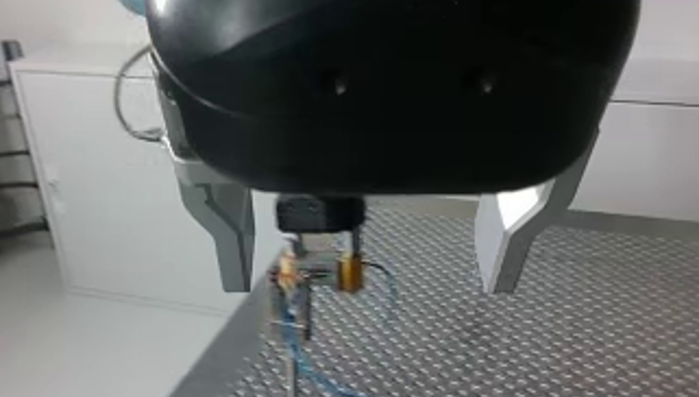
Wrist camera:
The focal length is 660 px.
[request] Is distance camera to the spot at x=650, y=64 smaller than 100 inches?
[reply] yes
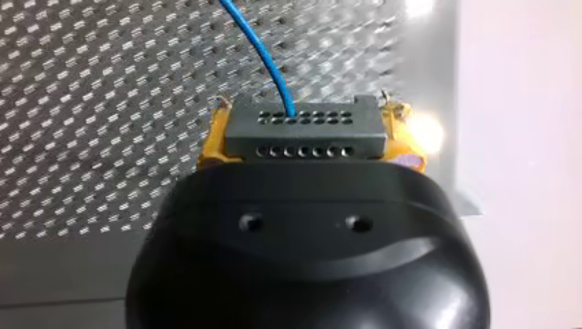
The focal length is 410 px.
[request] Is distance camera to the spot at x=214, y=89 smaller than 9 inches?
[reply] no
